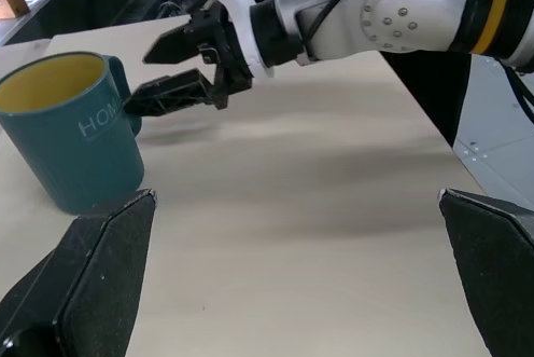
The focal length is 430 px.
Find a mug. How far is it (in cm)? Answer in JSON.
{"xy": [70, 143], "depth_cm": 27.7}
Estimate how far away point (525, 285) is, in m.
0.073
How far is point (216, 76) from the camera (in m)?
0.328
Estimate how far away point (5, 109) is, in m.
0.281
